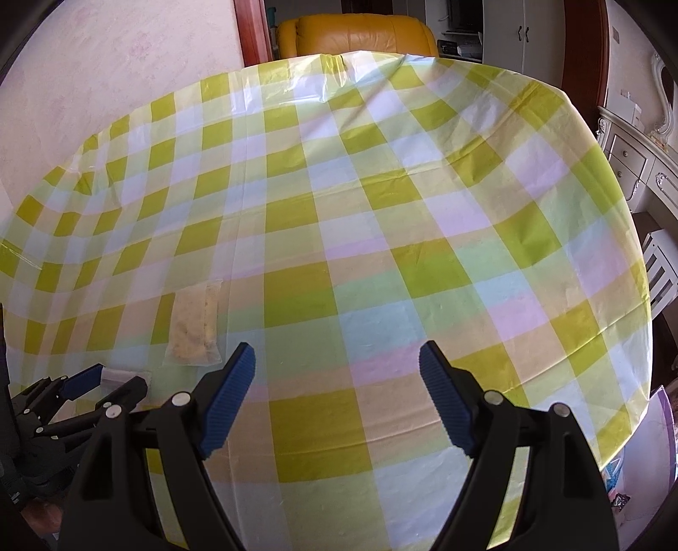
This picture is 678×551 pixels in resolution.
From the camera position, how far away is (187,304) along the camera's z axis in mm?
183

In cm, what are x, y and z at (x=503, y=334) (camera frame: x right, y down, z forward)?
(12.2, 4.1, 16.3)

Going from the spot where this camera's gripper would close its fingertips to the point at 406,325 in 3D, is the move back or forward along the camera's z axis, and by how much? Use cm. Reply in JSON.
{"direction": "forward", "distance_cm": 4.9}

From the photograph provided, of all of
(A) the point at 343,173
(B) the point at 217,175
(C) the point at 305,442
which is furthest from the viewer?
(B) the point at 217,175

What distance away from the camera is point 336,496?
0.361 ft

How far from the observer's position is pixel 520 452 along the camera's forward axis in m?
0.11

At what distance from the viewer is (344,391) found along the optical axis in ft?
0.50

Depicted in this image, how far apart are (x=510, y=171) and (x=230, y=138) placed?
1.312 ft

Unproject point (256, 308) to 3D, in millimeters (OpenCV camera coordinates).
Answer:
(-64, 23, 198)

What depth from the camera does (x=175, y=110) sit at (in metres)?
0.34

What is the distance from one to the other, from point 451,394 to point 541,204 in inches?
8.91

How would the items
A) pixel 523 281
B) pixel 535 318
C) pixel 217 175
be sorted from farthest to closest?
1. pixel 217 175
2. pixel 523 281
3. pixel 535 318

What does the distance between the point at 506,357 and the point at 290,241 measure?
0.21 metres

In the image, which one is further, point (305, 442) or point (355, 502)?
point (305, 442)

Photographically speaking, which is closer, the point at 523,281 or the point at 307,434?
the point at 307,434

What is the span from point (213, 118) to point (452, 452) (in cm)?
53.4

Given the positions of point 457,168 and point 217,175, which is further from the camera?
point 217,175

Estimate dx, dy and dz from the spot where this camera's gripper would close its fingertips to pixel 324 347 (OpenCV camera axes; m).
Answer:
(-0.010, 0.010, 0.044)

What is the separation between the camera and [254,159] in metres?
0.34

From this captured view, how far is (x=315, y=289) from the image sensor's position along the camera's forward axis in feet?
0.67

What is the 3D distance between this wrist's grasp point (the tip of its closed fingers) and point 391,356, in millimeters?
51

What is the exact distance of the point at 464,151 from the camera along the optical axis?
0.26 m

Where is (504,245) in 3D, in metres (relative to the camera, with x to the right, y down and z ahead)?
(0.157, -0.032, 0.210)

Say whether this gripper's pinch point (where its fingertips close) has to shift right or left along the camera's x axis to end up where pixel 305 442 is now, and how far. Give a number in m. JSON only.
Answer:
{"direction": "left", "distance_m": 0.021}

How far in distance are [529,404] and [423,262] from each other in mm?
143

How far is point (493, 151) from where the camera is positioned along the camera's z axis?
0.750 ft

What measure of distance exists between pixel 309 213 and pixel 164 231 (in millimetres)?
197
